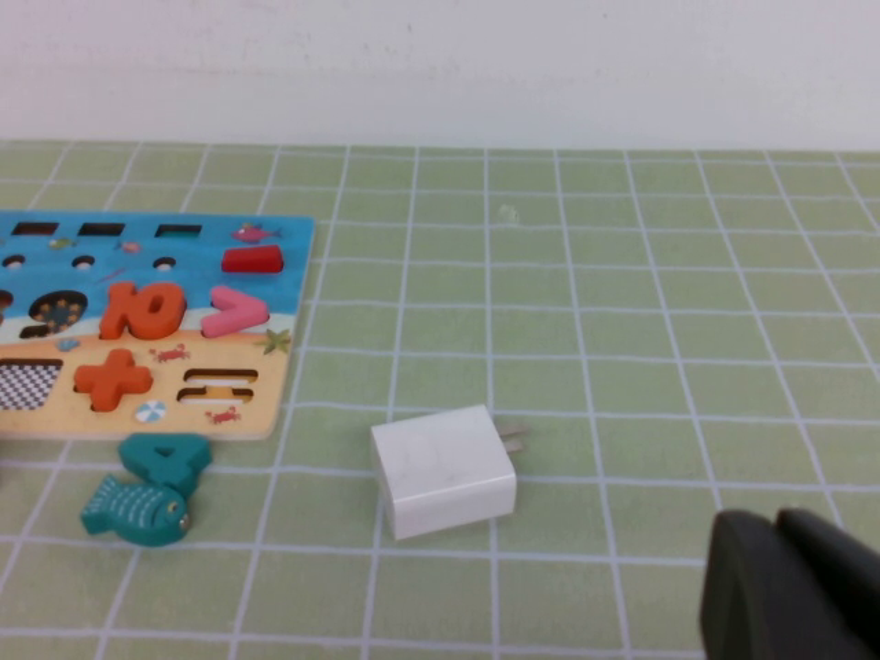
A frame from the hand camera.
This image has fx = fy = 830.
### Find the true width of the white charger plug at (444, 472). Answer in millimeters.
54

